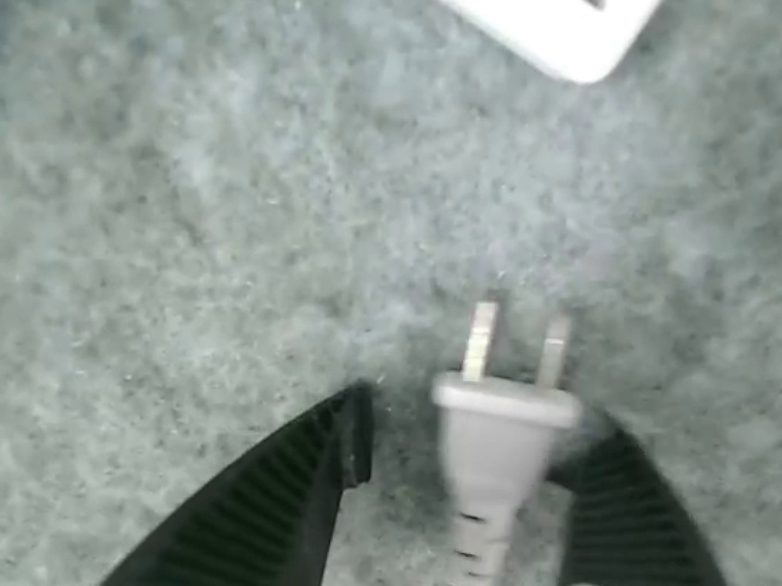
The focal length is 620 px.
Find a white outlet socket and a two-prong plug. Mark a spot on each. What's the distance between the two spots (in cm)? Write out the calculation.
White outlet socket: at (541, 10), depth ≈ 7.8 cm
Two-prong plug: at (492, 449), depth ≈ 11.7 cm
Difference across the image ≈ 6.4 cm
Depth difference = 11.7 − 7.8 = 3.9 cm
Distance = √(difference across the image² + depth difference²) = √(6.4² + 3.9²) = 7.5 cm
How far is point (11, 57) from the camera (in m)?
0.094
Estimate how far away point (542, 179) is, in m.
0.104
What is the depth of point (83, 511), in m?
0.123
